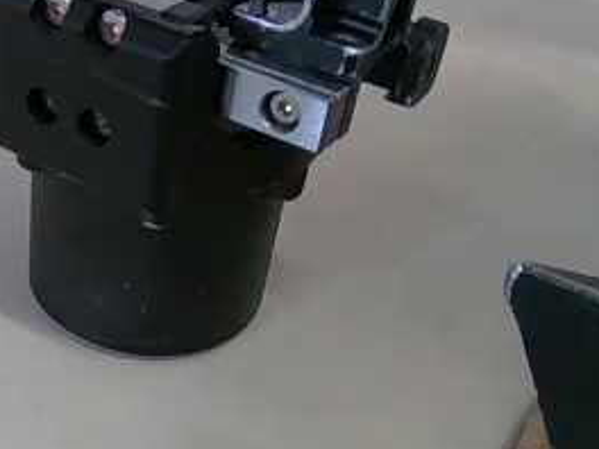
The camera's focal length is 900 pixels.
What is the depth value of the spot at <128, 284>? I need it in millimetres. 151 mm
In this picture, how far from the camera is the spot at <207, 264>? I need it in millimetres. 153 mm
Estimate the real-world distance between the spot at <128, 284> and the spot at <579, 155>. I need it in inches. 6.0 in
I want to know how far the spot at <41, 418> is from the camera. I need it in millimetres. 142 mm
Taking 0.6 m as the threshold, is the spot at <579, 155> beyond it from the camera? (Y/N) N
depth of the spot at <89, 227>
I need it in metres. 0.147 m
